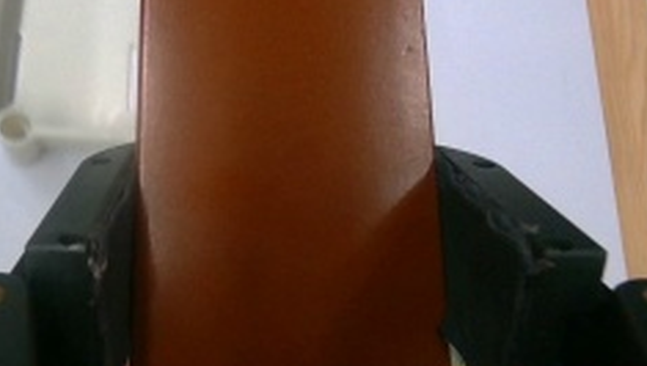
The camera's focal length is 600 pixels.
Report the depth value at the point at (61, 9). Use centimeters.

about 27.7 centimeters

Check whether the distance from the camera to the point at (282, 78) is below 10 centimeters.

yes

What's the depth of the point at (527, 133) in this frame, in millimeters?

about 371 millimeters

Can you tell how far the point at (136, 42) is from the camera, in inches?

about 11.3 inches

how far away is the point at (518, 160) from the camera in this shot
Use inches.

about 14.4 inches

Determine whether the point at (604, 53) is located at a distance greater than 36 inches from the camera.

no

